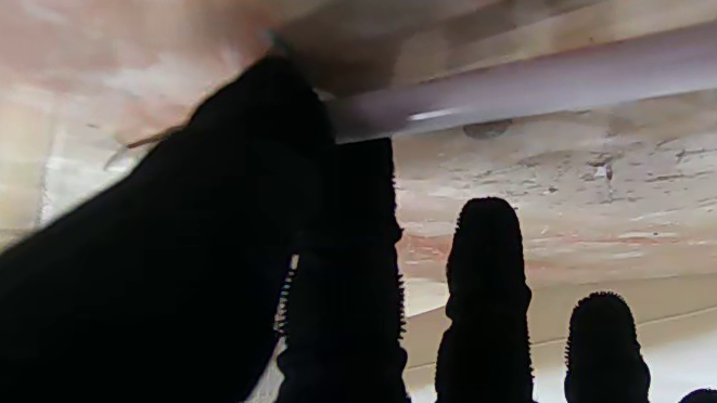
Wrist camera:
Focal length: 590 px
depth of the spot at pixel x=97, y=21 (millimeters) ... 92
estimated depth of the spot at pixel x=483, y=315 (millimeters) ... 140
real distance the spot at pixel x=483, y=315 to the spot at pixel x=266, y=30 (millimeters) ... 84
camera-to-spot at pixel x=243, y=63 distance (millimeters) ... 103
